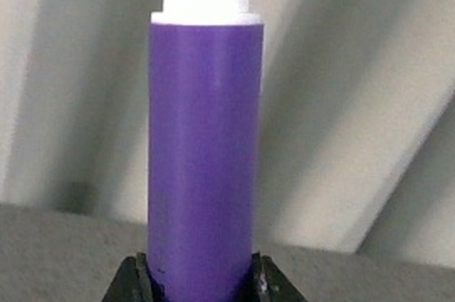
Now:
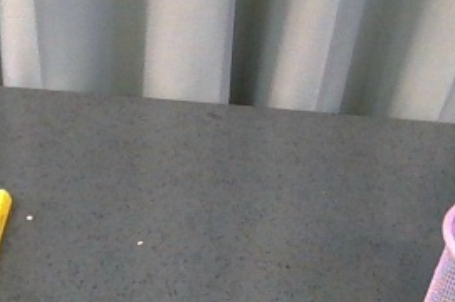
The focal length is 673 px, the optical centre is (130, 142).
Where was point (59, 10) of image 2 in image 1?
out of view
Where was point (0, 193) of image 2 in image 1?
out of view
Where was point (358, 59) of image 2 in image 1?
[69, 139]
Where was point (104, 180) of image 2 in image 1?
out of view
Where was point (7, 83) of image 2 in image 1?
out of view
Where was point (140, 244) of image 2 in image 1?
out of view
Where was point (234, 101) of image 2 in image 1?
out of view
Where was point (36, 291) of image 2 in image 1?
out of view
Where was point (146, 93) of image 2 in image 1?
out of view
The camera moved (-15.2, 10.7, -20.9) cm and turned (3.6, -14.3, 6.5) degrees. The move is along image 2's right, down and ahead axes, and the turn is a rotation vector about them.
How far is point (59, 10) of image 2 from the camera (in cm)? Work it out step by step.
Same point in image 1: out of view, so can't triangulate
Depth by eye: about 63.0 cm
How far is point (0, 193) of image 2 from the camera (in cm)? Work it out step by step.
Same point in image 1: out of view, so can't triangulate
Depth by eye: about 50.6 cm
